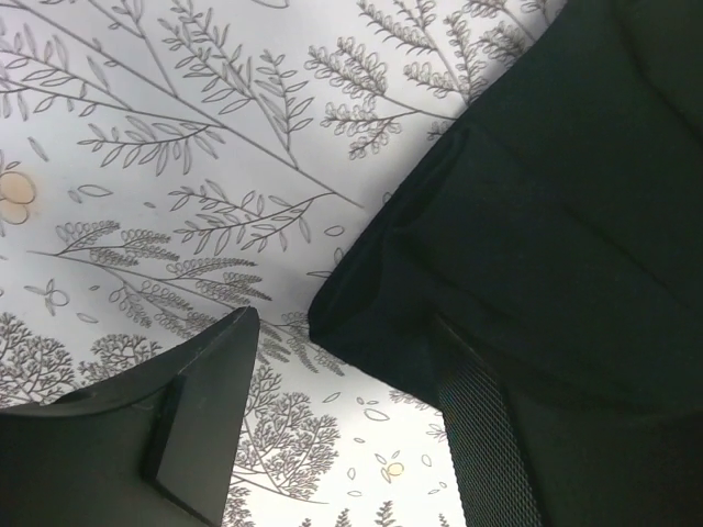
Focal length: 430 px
What's the camera's distance to the surface at [119, 334]? (Unit: meters) Roughly is fine. The z-distance from the camera to the surface at [119, 334] is 0.15 metres.
Estimate depth: the surface at [149, 339]. (Unit: meters) Roughly is fine. From where the picture was taken, the surface at [149, 339] is about 0.15 metres away.
Can you tell how far the surface at [155, 219] is from the camera? (Unit: meters) Roughly is fine. The surface at [155, 219] lies at roughly 0.14 metres from the camera.
how much farther is the surface at [638, 194] compared to the surface at [528, 23]
(Unit: meters) Roughly is fine. With the surface at [528, 23] set to zero depth, the surface at [638, 194] sits at 0.02 metres.
Which is more close to camera, the surface at [495, 24] or the surface at [617, 202]? Between the surface at [617, 202] and the surface at [495, 24], the nearer to the camera turns out to be the surface at [495, 24].
Estimate the real-world distance between the surface at [528, 23] and the surface at [155, 219]. (Unit: meters) Roughly is fine. distance from the surface at [528, 23] to the surface at [155, 219] is roughly 0.13 metres
